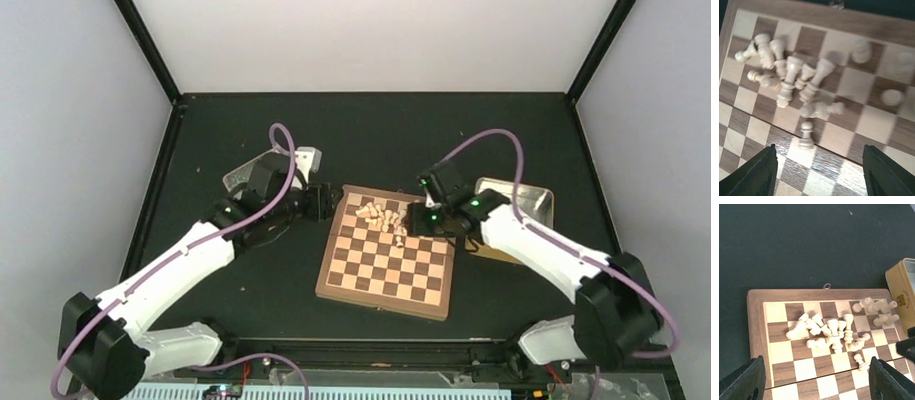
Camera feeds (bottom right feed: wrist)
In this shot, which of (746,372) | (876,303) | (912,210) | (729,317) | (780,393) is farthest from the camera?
(912,210)

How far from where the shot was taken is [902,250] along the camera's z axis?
527 millimetres

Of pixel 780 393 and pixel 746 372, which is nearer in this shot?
pixel 746 372

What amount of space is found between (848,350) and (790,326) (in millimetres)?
106

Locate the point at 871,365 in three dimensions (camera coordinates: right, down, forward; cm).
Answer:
(2.7, 3.2, 9.2)

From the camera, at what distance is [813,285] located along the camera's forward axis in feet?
1.171

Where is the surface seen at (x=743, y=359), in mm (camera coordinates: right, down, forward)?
(-105, 83, 259)

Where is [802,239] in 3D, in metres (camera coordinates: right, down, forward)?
(-0.031, -0.133, 0.392)

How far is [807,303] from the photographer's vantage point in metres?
0.308

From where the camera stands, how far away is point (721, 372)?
242 millimetres

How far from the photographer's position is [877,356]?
0.321 m

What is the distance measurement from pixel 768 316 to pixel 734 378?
0.684 feet

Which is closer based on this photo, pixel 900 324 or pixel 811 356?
pixel 811 356

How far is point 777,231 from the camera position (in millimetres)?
375

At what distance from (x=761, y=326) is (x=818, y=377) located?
0.111m

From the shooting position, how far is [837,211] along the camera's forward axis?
47.8 cm

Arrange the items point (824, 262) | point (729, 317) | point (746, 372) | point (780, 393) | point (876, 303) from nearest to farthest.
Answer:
1. point (746, 372)
2. point (780, 393)
3. point (729, 317)
4. point (876, 303)
5. point (824, 262)

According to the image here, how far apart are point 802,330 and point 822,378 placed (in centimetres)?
7.6

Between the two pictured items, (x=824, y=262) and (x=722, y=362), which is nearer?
(x=722, y=362)

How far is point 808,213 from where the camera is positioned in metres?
0.432

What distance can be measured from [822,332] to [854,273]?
17.9 cm

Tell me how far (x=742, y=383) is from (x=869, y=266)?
0.422 meters

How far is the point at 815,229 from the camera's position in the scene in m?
0.419
